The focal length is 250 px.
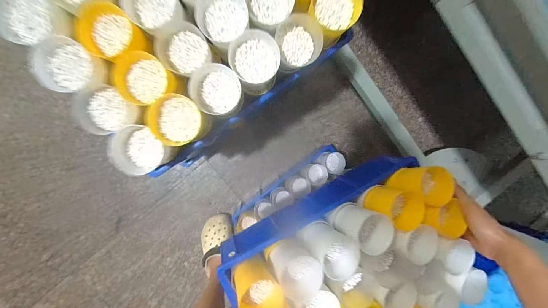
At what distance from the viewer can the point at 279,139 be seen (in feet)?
2.873

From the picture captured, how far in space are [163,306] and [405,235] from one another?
0.872m

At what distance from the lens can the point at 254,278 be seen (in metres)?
0.382

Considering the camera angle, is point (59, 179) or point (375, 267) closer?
point (375, 267)

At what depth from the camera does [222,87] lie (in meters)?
0.341

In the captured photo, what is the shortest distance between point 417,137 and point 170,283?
102.8 cm

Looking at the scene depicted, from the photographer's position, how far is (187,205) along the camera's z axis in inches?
33.90

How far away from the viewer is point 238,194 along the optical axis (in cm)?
87.8

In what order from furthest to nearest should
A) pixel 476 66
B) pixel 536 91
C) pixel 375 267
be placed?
1. pixel 375 267
2. pixel 476 66
3. pixel 536 91

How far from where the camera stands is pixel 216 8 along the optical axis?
316 mm

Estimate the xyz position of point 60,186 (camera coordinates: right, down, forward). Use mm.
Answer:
(-688, 104, 798)

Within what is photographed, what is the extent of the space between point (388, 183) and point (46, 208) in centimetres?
101.5

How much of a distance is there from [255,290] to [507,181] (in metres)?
0.906

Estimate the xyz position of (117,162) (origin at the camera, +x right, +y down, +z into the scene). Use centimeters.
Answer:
(-20.2, 1.1, 32.1)

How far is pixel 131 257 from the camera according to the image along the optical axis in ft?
2.831

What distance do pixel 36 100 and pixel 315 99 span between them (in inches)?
34.92

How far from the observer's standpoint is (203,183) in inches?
33.91

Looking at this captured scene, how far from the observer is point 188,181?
0.852m

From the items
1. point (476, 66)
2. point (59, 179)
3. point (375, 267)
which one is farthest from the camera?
point (59, 179)

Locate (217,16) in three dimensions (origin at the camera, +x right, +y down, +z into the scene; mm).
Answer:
(-72, -177, 320)

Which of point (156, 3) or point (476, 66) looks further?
point (476, 66)

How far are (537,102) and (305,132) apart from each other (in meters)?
0.606

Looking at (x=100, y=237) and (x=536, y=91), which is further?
(x=100, y=237)
